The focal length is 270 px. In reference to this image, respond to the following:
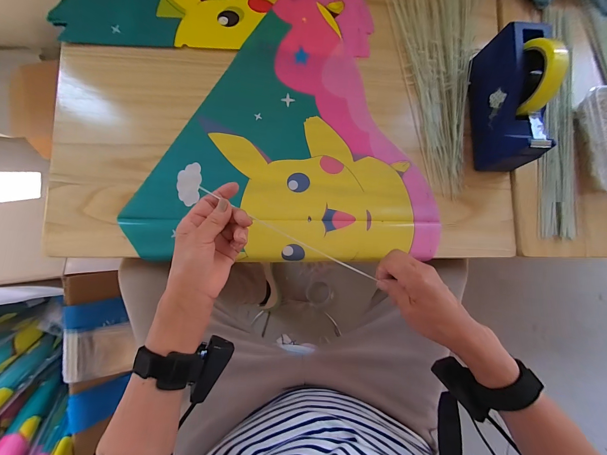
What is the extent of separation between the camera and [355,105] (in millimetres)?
476

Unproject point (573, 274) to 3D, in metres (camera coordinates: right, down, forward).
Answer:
(1.114, 0.195, 1.121)

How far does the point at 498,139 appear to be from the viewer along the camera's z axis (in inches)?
16.73

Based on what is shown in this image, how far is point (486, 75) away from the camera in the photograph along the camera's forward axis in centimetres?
44.1

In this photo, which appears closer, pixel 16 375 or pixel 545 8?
pixel 545 8

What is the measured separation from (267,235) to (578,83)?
63.8cm

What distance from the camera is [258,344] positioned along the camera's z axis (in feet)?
1.453

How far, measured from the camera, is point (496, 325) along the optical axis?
1.432m

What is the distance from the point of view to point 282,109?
0.471 metres

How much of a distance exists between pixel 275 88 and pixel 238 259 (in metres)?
0.300

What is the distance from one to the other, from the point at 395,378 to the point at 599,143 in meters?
0.502

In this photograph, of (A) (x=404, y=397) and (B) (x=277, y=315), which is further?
(B) (x=277, y=315)

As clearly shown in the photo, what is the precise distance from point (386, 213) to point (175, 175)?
357 mm

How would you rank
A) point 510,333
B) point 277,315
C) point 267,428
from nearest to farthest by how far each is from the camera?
point 267,428
point 277,315
point 510,333

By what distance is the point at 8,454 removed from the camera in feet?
1.628

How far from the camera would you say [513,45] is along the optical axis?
40.3 cm

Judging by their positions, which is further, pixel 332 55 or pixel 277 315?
pixel 277 315

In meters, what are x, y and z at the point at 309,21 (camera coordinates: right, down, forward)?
(0.010, -0.366, 0.483)

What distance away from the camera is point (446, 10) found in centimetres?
49.3

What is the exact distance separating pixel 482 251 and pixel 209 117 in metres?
0.523

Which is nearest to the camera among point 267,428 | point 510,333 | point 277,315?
point 267,428

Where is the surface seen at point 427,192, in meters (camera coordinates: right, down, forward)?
(0.211, -0.060, 0.463)

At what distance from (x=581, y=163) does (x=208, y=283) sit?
635mm
